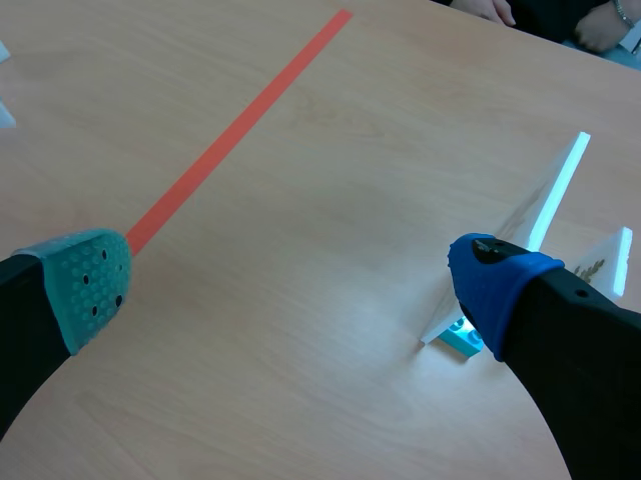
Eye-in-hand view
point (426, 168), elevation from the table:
0.0cm
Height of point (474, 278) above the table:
21.0cm
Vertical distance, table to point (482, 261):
21.5cm
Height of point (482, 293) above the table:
21.1cm
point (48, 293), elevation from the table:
21.4cm
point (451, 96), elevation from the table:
0.0cm
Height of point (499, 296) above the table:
21.6cm
